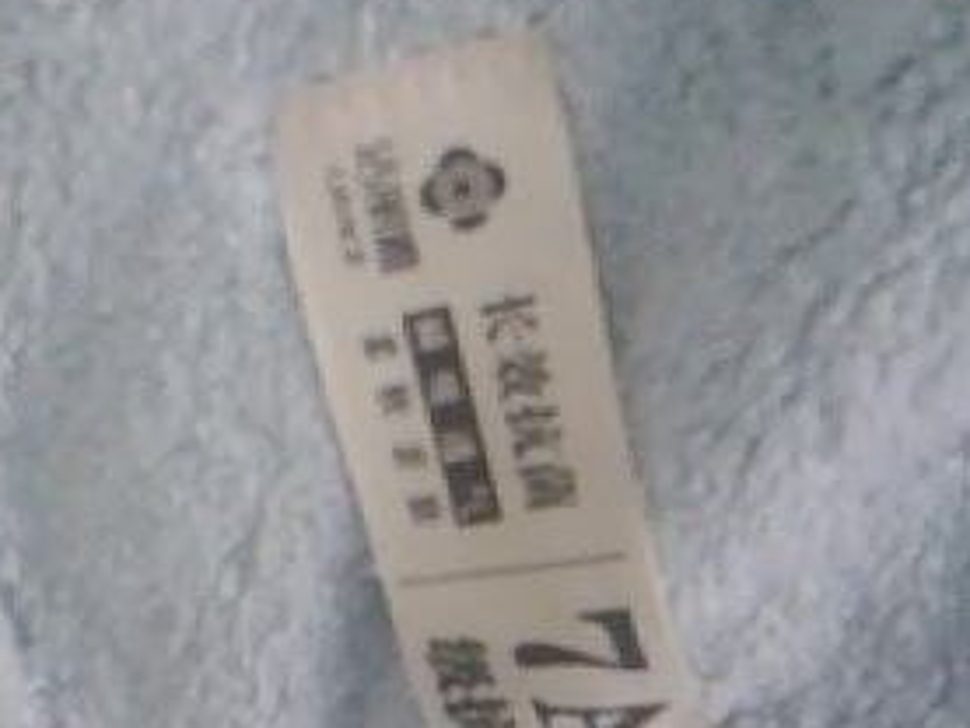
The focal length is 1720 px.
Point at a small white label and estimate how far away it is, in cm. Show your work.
Pixel: (435, 232)
Opposite edges: (348, 461), (614, 399)
Span in the image = √((614 − 348)² + (461 − 399)²) = 273 px
Real span ≈ 2.0 cm
Depth = focal length × real span / span in the image = 1720 × 2.0 / 273 = 12.6 cm
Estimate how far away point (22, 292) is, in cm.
12.7
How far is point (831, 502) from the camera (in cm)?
12.4
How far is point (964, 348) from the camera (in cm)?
11.7
